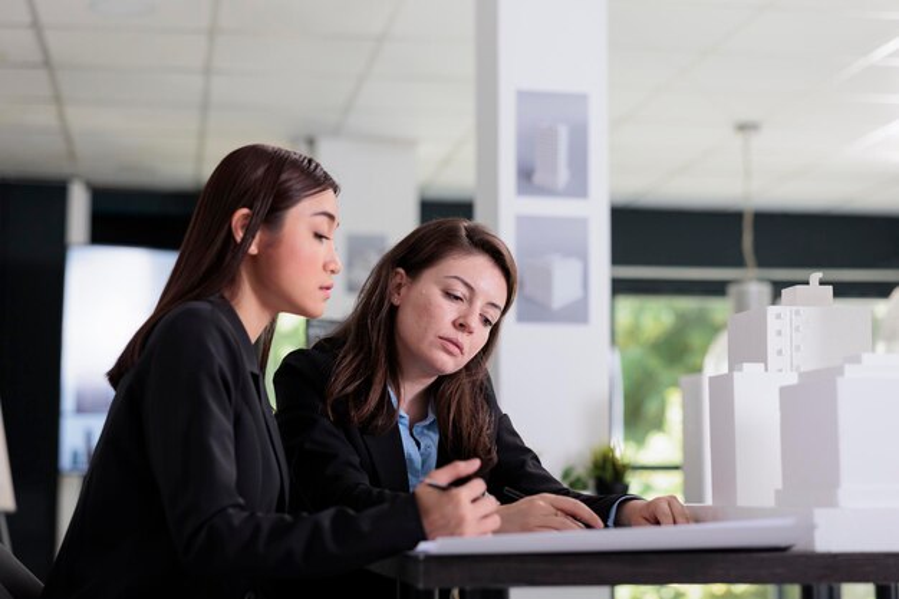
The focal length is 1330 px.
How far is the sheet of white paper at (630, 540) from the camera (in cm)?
131.0
